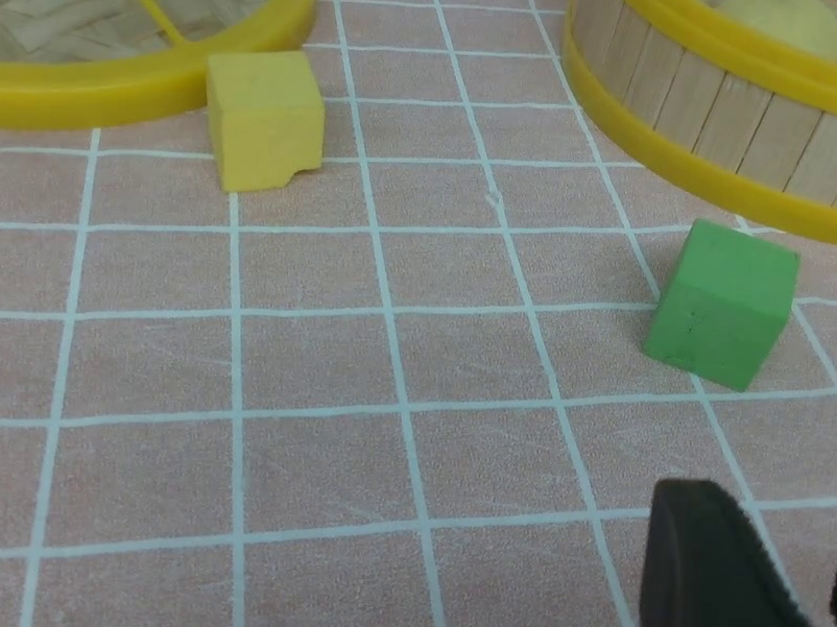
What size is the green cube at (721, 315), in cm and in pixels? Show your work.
Actual size ~ 5.0 cm
Opposite edges: (698, 375), (753, 236)
Size in pixels = sqrt((753 - 698)**2 + (375 - 236)**2) = 149 px
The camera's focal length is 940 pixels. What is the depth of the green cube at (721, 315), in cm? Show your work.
Depth = focal length * actual size / size in pixels = 940 * 5.0 / 149 = 31.5 cm
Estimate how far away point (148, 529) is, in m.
0.250
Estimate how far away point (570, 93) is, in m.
0.439
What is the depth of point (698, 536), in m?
0.100
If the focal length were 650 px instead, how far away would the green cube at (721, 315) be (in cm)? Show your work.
Depth = focal length * actual size / size in pixels = 650 * 5.0 / 149 = 21.8 cm
